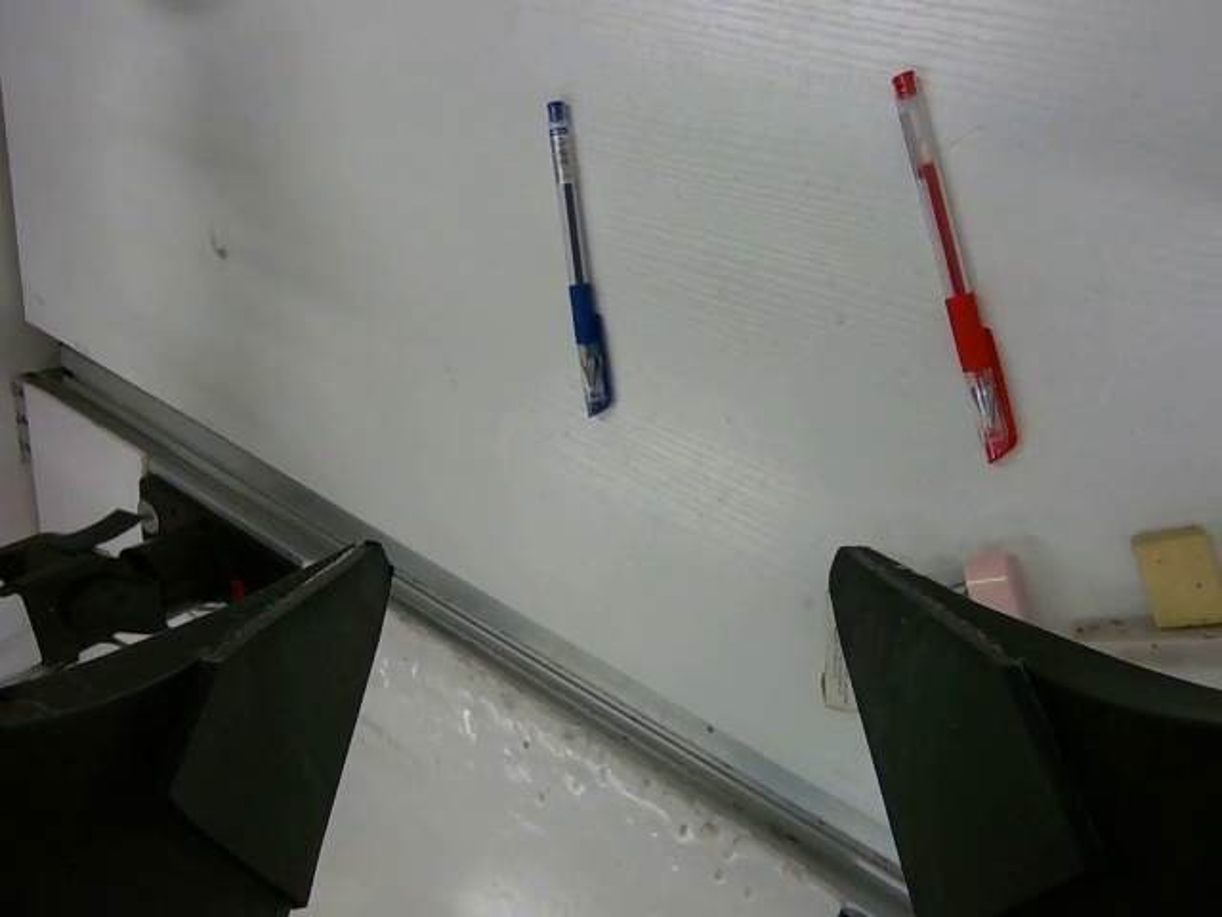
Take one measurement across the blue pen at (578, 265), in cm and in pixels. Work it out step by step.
True span ≈ 14.6 cm
Edges: (553, 102), (601, 412)
Span in the image = √((601 − 553)² + (412 − 102)²) = 314 px
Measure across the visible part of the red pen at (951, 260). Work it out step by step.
True span ≈ 14.7 cm
Edges: (901, 74), (1005, 455)
Span in the image = √((1005 − 901)² + (455 − 74)²) = 395 px
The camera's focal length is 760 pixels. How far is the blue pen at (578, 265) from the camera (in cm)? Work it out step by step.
Depth = focal length × true span ÷ span in the image = 760 × 14.6 ÷ 314 = 35.3 cm
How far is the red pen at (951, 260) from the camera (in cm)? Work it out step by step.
Depth = focal length × true span ÷ span in the image = 760 × 14.7 ÷ 395 = 28.3 cm
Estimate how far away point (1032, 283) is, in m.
0.271
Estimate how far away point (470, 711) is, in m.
0.489
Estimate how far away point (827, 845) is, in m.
0.395
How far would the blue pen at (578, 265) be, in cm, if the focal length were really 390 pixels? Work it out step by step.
Depth = focal length × true span ÷ span in the image = 390 × 14.6 ÷ 314 = 18.1 cm
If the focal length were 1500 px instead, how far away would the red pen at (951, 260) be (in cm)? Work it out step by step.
Depth = focal length × true span ÷ span in the image = 1500 × 14.7 ÷ 395 = 55.8 cm
